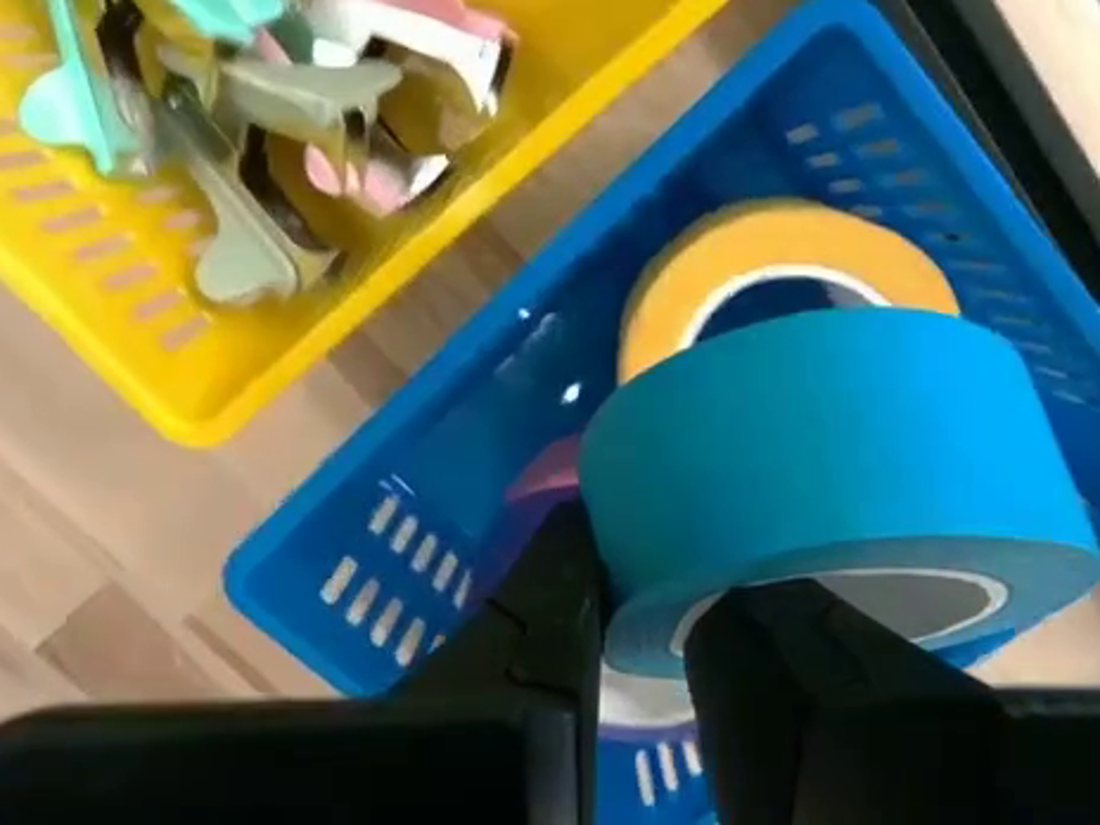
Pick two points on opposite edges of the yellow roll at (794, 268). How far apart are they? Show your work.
Physical span ≈ 4.6 cm
Edges: (630, 304), (910, 244)
Span in the image = sqrt((910 - 630)^2 + (304 - 244)^2) = 286 px
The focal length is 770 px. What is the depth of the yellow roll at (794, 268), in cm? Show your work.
Distance = focal length * physical span / span in the image = 770 * 4.6 / 286 = 12.4 cm
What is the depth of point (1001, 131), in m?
0.159
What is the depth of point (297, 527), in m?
0.146
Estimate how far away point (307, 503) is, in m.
0.136
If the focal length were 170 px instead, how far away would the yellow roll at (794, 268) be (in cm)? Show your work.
Distance = focal length * physical span / span in the image = 170 * 4.6 / 286 = 2.7 cm
